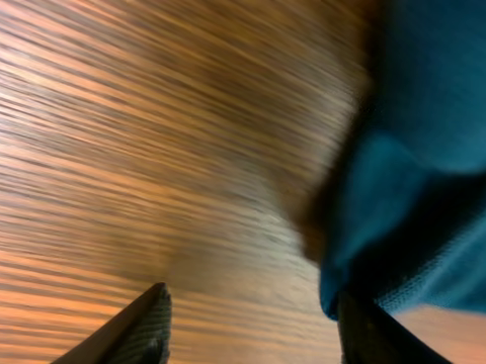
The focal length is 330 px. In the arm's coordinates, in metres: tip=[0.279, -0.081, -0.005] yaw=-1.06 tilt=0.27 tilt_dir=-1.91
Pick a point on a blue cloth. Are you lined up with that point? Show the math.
Blue cloth: pixel (455, 220)
Spot straight below the gripper: (248, 273)
Error right in the image ~ 0.057 m
Error up in the image ~ 0.021 m
Image right, in the arm's axes = (cos(yaw), sin(yaw)) = (cos(-1.06), sin(-1.06)) = (0.489, -0.872)
Image up, in the arm's axes = (-sin(yaw), cos(yaw)) = (0.872, 0.489)
Move = error right * image right + error up * image up = 0.057 * (0.489, -0.872) + 0.021 * (0.872, 0.489) = (0.046, -0.039) m
New position = tip + move = (0.279, -0.081) + (0.046, -0.039) = (0.325, -0.120) m
Length of the move = sqrt(0.046**2 + (-0.039)**2) = 0.060 m
Lined up (within 0.02 m)? 0.060 >= 0.02, so no
